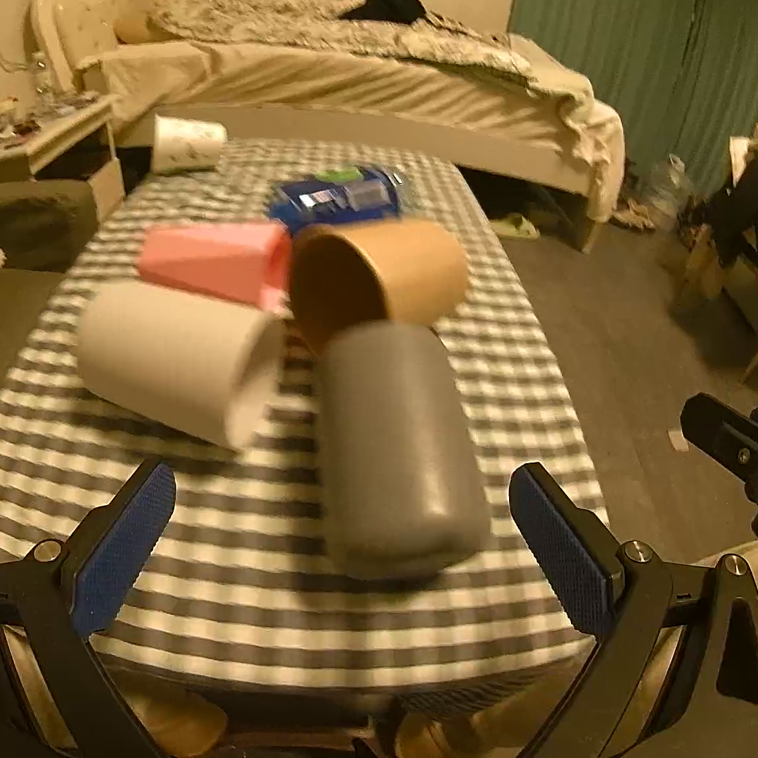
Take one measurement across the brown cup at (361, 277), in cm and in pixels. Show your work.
Physical size ≈ 11.2 cm
Endpoints: (289, 296), (463, 251)
Size in the image = √((463 - 289)² + (296 - 251)²) = 180 px
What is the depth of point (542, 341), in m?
0.289
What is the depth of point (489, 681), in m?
0.136
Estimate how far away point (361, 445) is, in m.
0.153
